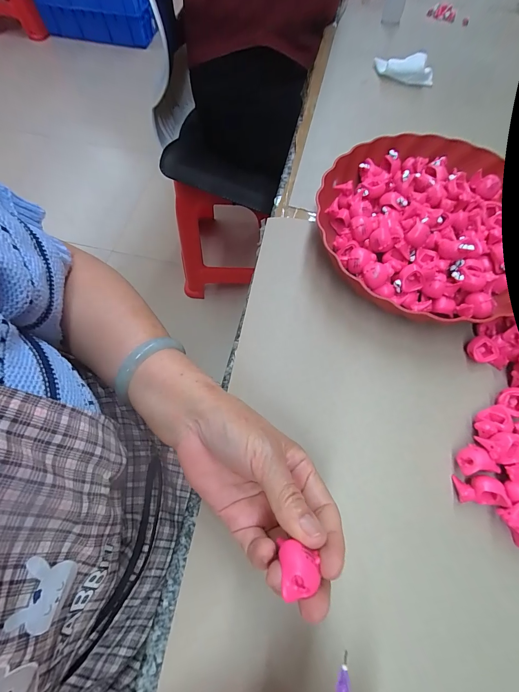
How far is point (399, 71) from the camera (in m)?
0.458
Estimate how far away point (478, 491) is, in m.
0.236
